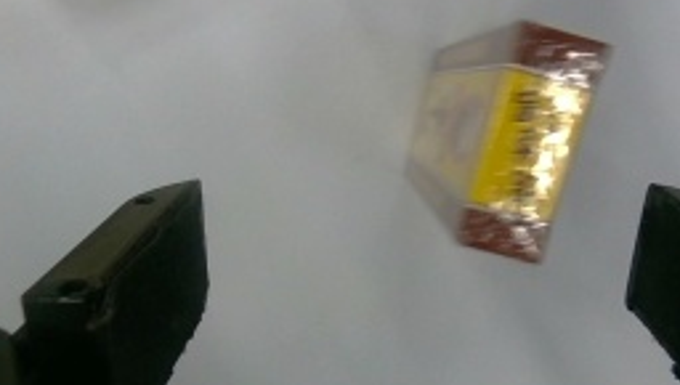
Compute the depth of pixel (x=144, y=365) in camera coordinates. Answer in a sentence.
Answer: The distance between the camera and pixel (x=144, y=365) comes out to 8 centimetres.
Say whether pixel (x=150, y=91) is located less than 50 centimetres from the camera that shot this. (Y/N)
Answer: Y.
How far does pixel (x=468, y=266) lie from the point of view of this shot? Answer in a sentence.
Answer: From the lens, pixel (x=468, y=266) is about 28 centimetres away.
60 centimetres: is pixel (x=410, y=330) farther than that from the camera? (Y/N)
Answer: N.
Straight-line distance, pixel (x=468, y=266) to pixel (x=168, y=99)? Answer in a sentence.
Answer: The 3D distance between pixel (x=468, y=266) and pixel (x=168, y=99) comes to 16 centimetres.
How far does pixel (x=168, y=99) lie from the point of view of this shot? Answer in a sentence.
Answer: Pixel (x=168, y=99) lies at roughly 26 centimetres from the camera.
